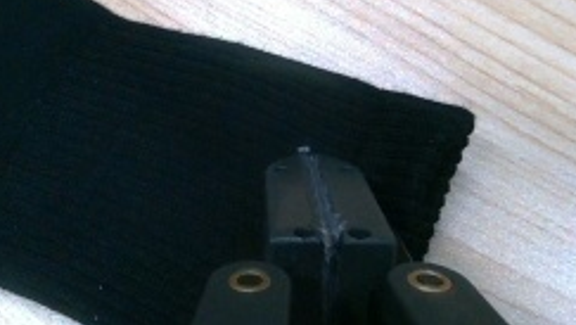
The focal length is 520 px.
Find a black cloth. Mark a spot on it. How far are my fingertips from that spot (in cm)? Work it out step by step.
Where the fingertips would meet: at (298, 207), depth ~ 11.2 cm
Black cloth: at (34, 153), depth ~ 11.6 cm
Forward = object depth - fingertip depth = 11.6 - 11.2 = 0.4 cm
Right of the fingertips ~ -5.9 cm
Down from the fingertips ~ -1.2 cm
Distance = sqrt(forward**2 + right**2 + down**2) = sqrt(0.4**2 + (-5.9)**2 + (-1.2)**2) = 6.0 cm
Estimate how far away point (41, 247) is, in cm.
10.1
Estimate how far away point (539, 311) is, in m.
0.10
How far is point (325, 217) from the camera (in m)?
0.08
